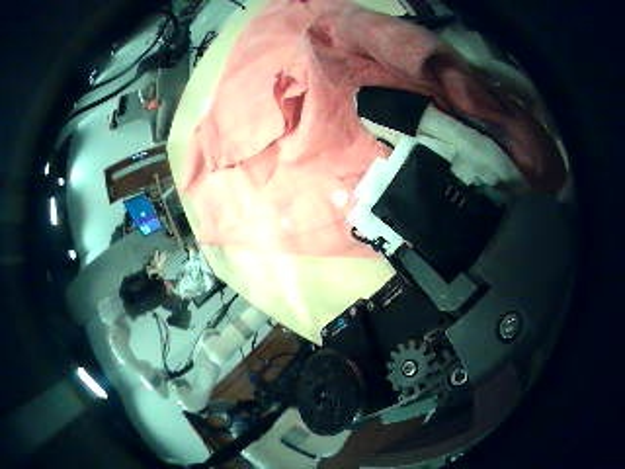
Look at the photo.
range to the spot at [247, 258] (meters): 0.333
the spot at [239, 274] z distance from camera (meters): 0.442
measured depth of the spot at [299, 245] (meters): 0.194
the spot at [317, 290] depth from viewpoint (meters): 0.224
range to the spot at [262, 225] (meters): 0.226
